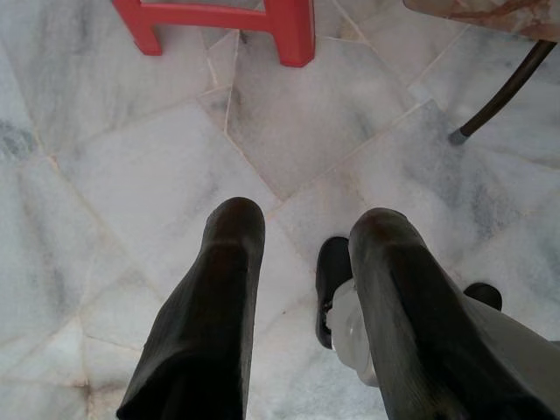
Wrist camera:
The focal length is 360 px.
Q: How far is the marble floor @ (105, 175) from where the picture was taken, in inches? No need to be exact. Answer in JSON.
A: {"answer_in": 26}
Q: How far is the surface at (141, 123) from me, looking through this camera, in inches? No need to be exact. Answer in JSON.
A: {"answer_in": 26}
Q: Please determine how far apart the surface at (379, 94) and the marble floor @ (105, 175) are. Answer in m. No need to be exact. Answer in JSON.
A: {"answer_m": 0.53}
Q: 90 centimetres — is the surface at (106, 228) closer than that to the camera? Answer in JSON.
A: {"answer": true}
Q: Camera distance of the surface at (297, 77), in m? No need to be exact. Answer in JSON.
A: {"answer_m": 0.66}
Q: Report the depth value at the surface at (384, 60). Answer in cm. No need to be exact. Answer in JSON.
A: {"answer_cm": 65}
